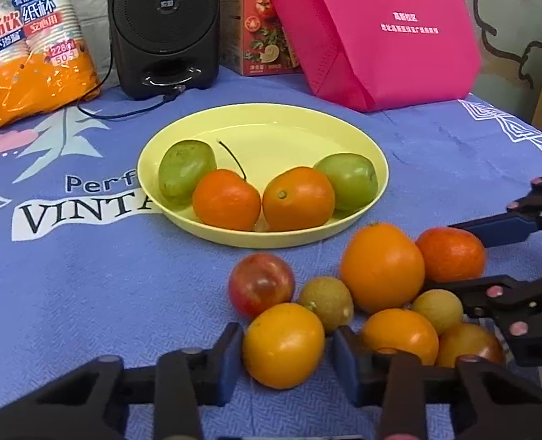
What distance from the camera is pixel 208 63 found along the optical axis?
422 mm

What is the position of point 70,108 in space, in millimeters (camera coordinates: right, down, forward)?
(-236, -133, 390)

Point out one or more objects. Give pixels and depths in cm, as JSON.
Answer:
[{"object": "yellow plate", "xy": [275, 124], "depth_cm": 34.7}, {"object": "yellow-orange fruit", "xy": [284, 345], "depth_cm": 13.4}, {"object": "black speaker", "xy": [163, 2], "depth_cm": 35.7}, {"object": "dark red fruit", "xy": [472, 344], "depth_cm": 13.3}, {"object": "deep orange tangerine", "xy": [451, 253], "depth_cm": 17.8}, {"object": "orange cup package", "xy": [27, 17], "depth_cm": 32.6}]

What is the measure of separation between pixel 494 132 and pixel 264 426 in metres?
0.419

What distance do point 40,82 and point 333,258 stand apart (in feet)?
1.245

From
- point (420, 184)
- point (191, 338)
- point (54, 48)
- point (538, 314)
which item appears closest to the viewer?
point (538, 314)

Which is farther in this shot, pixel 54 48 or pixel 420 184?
pixel 54 48

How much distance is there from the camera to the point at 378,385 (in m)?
0.096

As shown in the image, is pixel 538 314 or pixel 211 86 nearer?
pixel 538 314

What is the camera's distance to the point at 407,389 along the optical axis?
0.077 m

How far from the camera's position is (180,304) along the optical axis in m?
0.184

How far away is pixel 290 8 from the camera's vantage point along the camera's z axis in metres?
0.383

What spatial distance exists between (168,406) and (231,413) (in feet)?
0.249

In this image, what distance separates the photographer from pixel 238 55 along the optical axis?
0.465m

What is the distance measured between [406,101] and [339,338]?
368mm

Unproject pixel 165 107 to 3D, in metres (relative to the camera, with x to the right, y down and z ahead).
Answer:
(-0.112, -0.121, 0.385)

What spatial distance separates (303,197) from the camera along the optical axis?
0.690 ft

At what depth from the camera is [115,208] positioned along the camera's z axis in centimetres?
24.6
